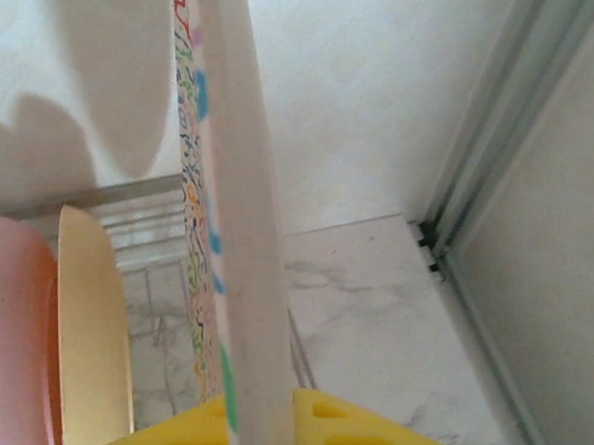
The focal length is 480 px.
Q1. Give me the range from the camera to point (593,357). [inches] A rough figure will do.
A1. 14

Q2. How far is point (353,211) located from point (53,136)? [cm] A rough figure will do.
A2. 27

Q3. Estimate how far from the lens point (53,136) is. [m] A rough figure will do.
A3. 0.30

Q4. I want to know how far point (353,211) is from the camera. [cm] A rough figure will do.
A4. 46

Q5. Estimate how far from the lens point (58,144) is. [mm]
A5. 308

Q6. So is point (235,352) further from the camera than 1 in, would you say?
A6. Yes.

